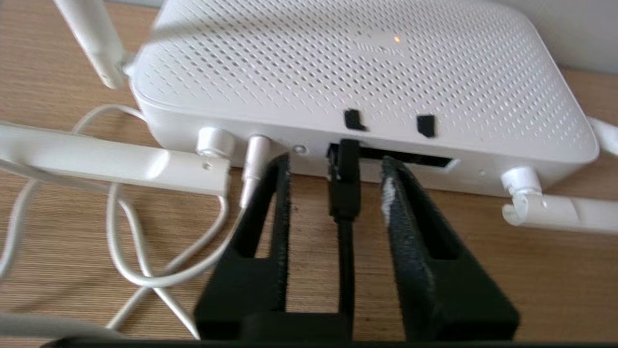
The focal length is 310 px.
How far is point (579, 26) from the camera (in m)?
0.213
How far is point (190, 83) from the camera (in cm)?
12.0
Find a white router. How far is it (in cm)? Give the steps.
Pixel: (249, 68)
Endpoints: (66, 20), (594, 133)
Size in the image = sqrt((594 - 66)**2 + (133 - 20)**2) = 540 px
True size ~ 22.3 cm
Depth = focal length * true size / size in the image = 310 * 22.3 / 540 = 12.8 cm
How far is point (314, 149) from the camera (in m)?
0.129
